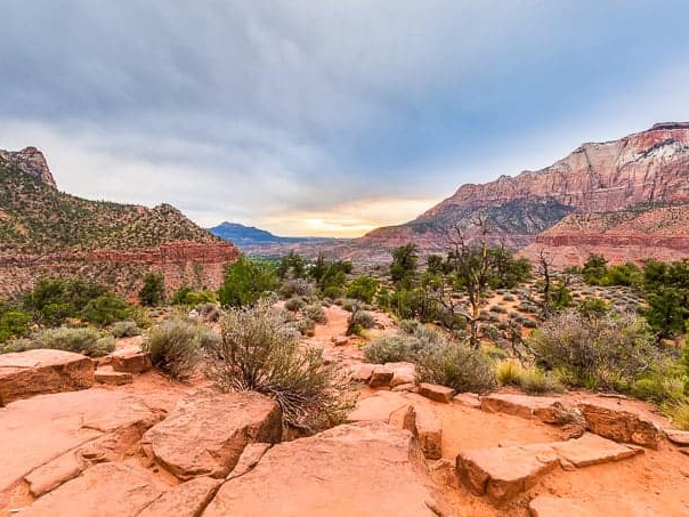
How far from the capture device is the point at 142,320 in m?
18.0

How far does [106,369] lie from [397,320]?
14.5m

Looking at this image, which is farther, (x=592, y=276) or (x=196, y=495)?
(x=592, y=276)

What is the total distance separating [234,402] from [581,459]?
373 centimetres

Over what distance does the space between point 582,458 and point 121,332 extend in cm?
1352

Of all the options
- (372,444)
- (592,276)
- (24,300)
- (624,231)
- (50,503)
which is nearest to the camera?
(50,503)

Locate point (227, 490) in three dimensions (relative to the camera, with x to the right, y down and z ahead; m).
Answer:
(-0.80, 1.59, 2.39)

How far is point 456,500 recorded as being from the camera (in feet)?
10.0

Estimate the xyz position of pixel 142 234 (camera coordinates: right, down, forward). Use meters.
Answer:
(-28.52, -3.34, 49.62)

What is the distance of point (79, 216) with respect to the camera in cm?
4841

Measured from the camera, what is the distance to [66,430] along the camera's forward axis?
11.6 feet

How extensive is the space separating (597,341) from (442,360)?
173 inches

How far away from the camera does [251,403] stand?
3.81 m

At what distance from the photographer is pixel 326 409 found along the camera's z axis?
4318mm

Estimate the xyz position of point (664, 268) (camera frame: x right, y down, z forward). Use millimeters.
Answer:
(20646, 682, 21362)

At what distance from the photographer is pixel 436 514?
218 centimetres

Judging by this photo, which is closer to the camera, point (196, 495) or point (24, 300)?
point (196, 495)

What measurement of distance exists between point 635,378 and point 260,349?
29.1 ft

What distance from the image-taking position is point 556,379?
7450mm

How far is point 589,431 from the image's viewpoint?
14.4ft

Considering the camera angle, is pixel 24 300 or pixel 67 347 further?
pixel 24 300

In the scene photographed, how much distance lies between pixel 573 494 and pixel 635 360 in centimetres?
711

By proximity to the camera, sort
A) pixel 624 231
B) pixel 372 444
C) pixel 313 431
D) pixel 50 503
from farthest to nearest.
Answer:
1. pixel 624 231
2. pixel 313 431
3. pixel 372 444
4. pixel 50 503
